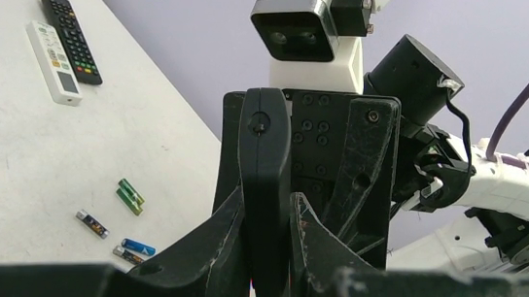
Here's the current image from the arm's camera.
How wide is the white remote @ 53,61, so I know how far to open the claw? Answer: Around 4.1 cm
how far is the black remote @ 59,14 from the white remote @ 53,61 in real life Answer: Around 12.8 cm
